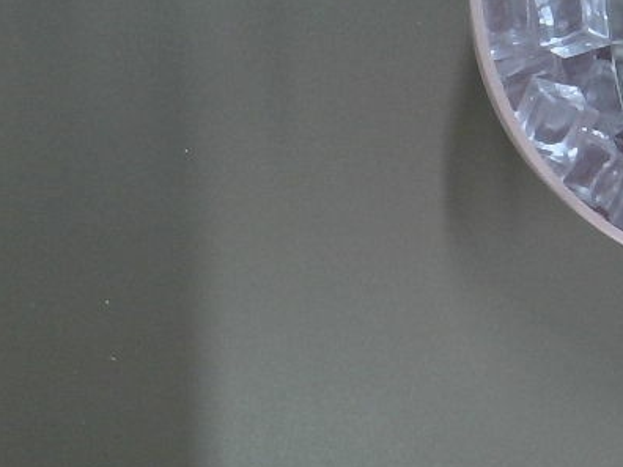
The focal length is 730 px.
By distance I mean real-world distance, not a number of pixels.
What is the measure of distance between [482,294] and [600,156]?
0.306 feet

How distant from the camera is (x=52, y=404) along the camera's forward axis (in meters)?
0.332

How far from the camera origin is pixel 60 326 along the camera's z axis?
1.086 feet

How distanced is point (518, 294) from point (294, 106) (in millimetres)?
132

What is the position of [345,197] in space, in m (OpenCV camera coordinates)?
(0.015, -0.016, 0.325)

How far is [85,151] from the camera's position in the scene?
0.328 metres

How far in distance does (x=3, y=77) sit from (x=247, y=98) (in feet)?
0.344

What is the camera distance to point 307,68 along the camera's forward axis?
12.74 inches

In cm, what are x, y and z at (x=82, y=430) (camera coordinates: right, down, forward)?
(-10.1, 8.7, 33.2)

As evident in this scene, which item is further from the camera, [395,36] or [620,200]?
[395,36]

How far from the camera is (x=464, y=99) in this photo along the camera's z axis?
322 mm

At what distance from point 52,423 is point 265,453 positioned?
0.309 feet

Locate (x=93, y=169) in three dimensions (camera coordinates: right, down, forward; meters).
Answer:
(-0.095, -0.028, 0.328)

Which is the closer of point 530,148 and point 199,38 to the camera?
point 530,148

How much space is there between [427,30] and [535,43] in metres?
0.070

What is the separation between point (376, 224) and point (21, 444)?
18.5cm

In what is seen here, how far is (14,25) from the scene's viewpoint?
1.073ft

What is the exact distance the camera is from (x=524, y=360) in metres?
0.325

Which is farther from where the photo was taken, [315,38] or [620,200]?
[315,38]

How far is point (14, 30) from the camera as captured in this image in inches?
12.88

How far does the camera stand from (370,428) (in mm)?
328
